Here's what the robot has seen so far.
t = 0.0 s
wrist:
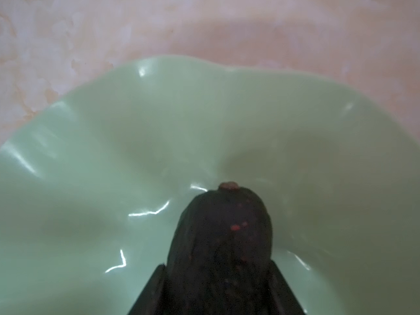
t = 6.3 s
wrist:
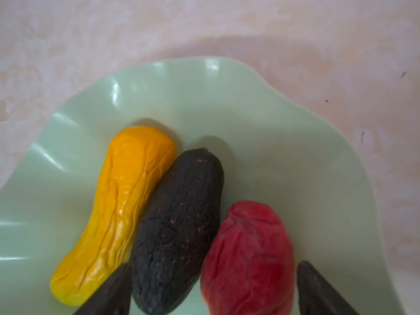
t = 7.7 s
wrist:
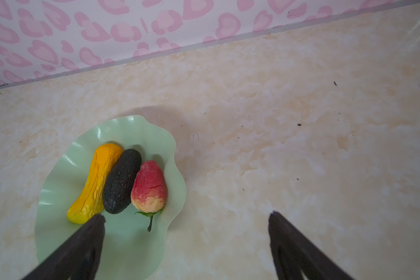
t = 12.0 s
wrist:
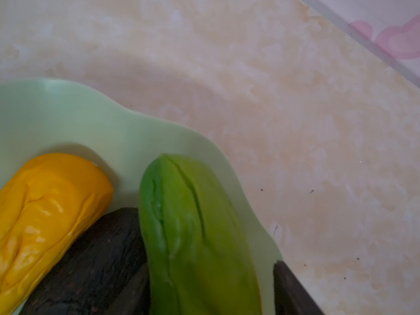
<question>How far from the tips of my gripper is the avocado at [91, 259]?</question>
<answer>58 mm</answer>
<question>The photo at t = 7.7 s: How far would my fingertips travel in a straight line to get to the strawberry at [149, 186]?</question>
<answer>163 mm</answer>
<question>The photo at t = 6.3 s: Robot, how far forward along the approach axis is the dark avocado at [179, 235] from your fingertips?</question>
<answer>27 mm</answer>
